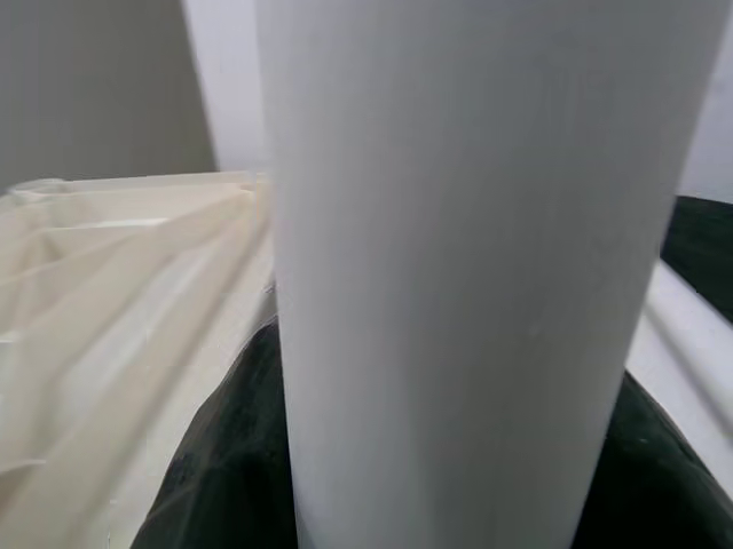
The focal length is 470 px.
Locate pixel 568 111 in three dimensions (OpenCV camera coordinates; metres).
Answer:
(0.019, -0.015, 0.044)

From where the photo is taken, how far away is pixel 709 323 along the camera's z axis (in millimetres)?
185

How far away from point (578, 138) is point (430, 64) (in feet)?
0.054

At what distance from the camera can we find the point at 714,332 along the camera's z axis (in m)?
0.179

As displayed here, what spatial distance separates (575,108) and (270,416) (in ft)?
0.162

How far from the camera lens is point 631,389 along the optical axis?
0.064 meters

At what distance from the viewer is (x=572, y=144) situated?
46mm

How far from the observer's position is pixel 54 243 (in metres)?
0.328

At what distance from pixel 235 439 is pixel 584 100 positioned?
53mm

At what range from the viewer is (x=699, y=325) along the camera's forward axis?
0.608 ft

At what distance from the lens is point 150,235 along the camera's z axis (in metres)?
0.351

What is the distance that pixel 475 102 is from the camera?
44mm

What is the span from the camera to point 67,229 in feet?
1.102

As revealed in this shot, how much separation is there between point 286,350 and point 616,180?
42 mm

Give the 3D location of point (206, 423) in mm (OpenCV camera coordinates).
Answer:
(-20, 20, 59)

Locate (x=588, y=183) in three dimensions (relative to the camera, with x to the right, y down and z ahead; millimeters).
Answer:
(23, -9, 47)

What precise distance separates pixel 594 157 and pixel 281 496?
53mm
